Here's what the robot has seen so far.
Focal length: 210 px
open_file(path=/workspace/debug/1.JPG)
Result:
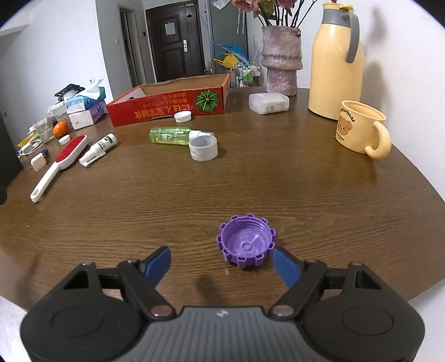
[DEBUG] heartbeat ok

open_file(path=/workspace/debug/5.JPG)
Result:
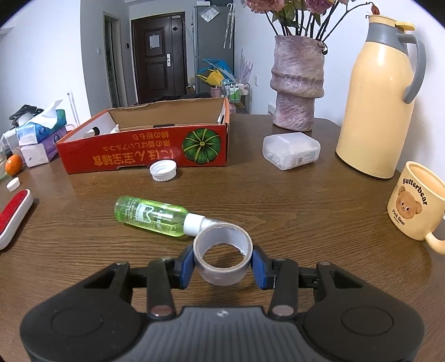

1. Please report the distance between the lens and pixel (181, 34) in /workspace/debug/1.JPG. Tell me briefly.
Depth: 348.9 cm.
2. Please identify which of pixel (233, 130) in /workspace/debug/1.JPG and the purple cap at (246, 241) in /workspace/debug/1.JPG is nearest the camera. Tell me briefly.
That would be the purple cap at (246, 241) in /workspace/debug/1.JPG.
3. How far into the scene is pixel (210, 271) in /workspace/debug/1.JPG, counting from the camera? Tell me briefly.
19.3 cm.
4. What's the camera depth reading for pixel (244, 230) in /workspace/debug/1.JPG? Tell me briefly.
I'd estimate 21.0 cm.
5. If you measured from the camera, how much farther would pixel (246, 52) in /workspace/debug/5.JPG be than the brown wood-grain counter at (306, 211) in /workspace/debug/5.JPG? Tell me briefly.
154.2 cm more distance.
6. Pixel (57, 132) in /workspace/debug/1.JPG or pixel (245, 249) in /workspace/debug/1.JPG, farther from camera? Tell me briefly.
The farther one is pixel (57, 132) in /workspace/debug/1.JPG.
